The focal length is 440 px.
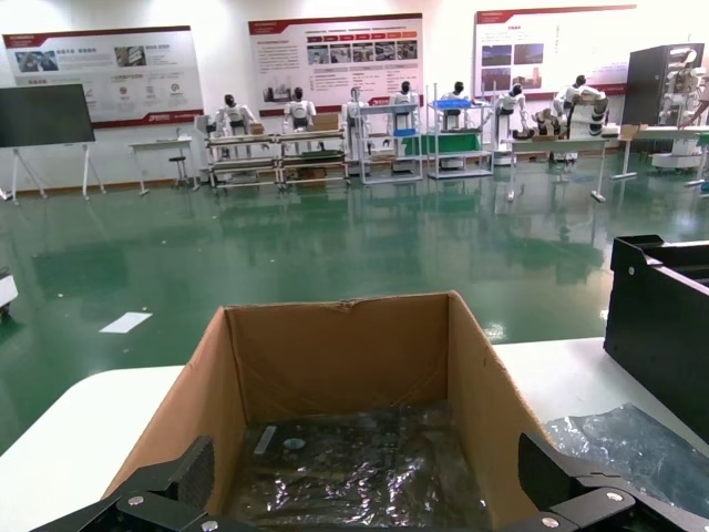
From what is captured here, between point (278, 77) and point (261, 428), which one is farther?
point (278, 77)

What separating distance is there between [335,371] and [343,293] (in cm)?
247.4

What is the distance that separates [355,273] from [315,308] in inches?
110.18

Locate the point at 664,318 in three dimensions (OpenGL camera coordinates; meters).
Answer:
(0.347, -0.061, -0.477)

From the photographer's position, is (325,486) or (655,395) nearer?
(325,486)

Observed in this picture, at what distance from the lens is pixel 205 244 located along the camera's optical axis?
4109mm

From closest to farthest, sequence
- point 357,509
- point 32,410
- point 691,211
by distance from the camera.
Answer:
point 357,509, point 32,410, point 691,211

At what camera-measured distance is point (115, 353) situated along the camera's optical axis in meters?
2.401

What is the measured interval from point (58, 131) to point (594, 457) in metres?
6.895

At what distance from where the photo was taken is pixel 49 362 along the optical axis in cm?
234.1

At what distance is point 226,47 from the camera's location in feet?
20.707

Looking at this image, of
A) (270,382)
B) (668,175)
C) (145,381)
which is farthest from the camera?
(668,175)

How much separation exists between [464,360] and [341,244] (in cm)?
349.8

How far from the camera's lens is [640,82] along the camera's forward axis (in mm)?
6311

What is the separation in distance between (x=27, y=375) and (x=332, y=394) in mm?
2465

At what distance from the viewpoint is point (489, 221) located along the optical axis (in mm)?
4275

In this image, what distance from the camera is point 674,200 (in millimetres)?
4520

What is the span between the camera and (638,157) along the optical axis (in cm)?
601.2

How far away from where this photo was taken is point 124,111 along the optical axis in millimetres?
6341

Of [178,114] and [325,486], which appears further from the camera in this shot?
[178,114]

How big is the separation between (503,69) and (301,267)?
5044 mm

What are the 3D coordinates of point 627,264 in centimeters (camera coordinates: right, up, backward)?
(34.0, 0.0, -53.1)

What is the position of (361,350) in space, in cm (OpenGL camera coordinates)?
(1.1, -9.1, -45.9)
